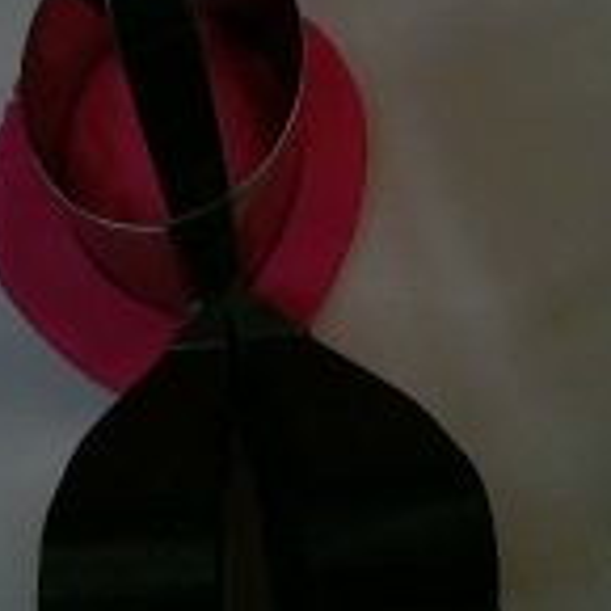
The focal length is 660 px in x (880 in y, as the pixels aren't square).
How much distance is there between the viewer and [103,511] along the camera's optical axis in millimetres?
73

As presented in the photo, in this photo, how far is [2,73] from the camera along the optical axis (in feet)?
0.619

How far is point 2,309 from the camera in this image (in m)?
0.170

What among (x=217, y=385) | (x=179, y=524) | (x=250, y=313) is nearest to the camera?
(x=179, y=524)

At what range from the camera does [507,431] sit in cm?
15.3

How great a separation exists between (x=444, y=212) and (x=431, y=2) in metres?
0.048

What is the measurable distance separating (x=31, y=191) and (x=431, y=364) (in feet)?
0.322

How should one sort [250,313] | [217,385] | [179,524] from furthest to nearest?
[250,313]
[217,385]
[179,524]

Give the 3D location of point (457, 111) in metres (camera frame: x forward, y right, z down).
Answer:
(0.173, 0.039, -0.038)

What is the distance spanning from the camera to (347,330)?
0.161 metres

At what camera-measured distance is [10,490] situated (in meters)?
0.158

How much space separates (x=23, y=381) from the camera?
164mm

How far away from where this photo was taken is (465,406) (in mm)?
155

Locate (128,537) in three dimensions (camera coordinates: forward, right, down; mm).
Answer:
(71, -19, 19)

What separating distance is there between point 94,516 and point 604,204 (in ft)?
0.447

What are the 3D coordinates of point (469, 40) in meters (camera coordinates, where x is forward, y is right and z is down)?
(0.178, 0.044, -0.053)

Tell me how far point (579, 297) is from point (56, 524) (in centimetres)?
12.7

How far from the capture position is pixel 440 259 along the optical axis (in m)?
0.164

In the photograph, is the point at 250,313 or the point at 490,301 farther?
the point at 490,301

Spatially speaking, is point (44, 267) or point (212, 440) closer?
point (212, 440)

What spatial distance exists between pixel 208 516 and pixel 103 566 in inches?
0.47

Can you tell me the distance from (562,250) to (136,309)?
0.099 meters

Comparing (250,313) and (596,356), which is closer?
(250,313)
